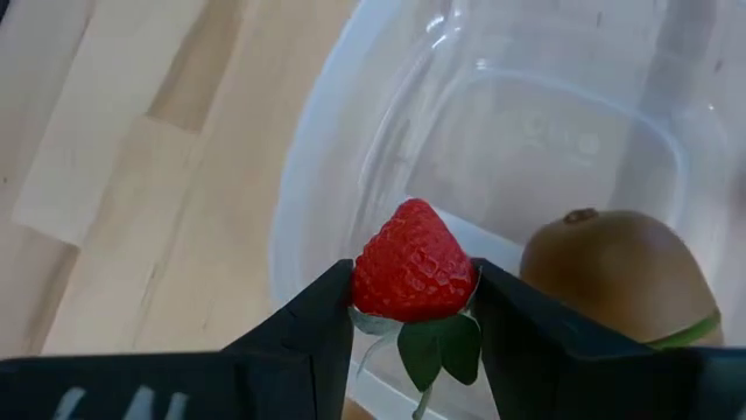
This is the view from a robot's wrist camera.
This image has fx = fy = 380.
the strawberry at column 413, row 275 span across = 0.026 m
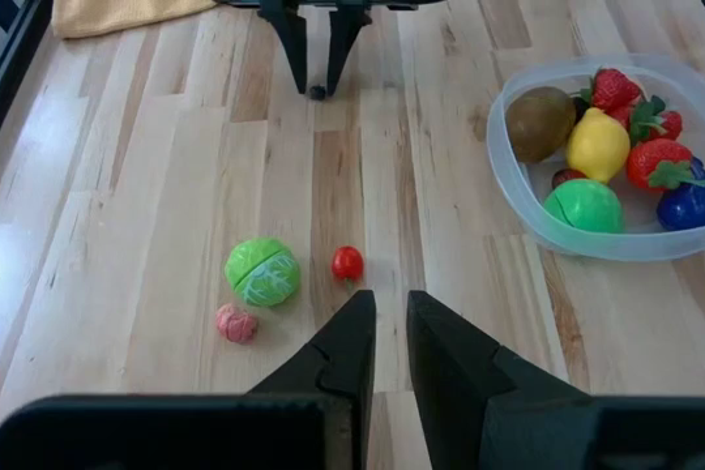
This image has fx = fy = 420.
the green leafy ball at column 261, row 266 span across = 0.045 m
